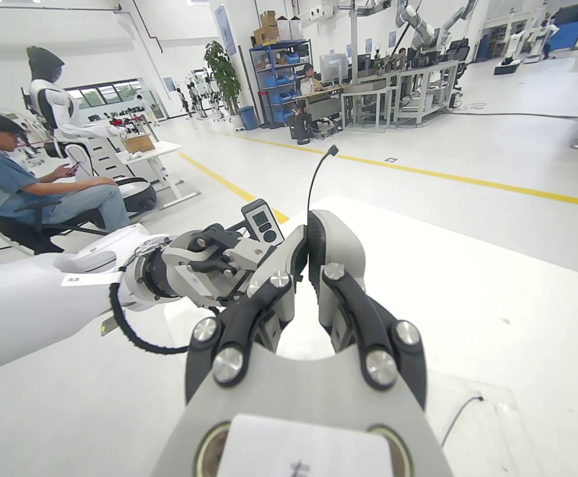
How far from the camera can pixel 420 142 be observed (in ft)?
9.296

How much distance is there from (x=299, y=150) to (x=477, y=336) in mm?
3424

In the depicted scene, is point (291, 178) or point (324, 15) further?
point (324, 15)

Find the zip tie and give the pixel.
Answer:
[309,194]

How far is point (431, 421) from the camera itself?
0.247 m

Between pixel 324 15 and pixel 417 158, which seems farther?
pixel 324 15

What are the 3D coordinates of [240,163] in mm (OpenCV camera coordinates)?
(-1102, -989, 3339)

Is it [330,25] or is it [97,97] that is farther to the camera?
[97,97]

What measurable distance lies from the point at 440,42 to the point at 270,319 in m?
4.592

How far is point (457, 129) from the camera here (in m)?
2.999

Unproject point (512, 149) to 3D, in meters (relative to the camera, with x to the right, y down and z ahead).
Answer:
(2.283, -0.815, 2.235)

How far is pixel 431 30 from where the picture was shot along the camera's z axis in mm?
2862

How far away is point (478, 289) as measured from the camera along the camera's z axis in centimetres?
37.2

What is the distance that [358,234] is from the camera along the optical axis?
1.789 feet

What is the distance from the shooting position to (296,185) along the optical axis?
2.359 metres

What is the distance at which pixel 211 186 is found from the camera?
2761 mm

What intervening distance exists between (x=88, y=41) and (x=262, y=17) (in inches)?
163.56

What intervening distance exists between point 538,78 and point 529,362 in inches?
251.91
